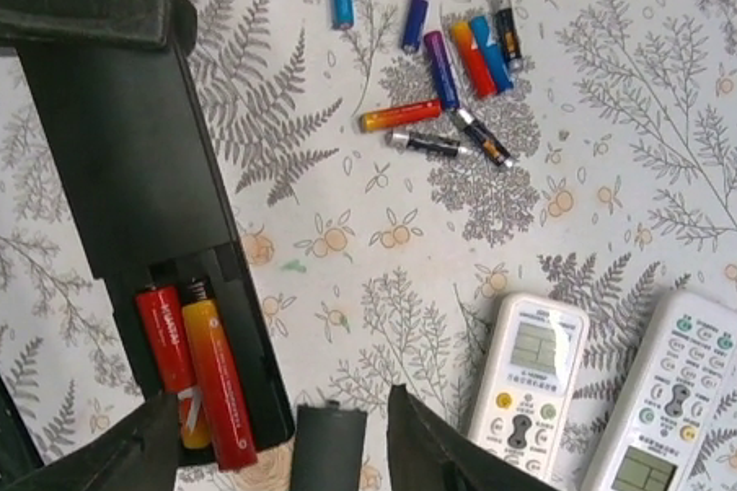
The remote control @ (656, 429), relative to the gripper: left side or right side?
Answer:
right
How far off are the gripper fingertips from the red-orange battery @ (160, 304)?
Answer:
40mm
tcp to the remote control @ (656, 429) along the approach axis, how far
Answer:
97mm
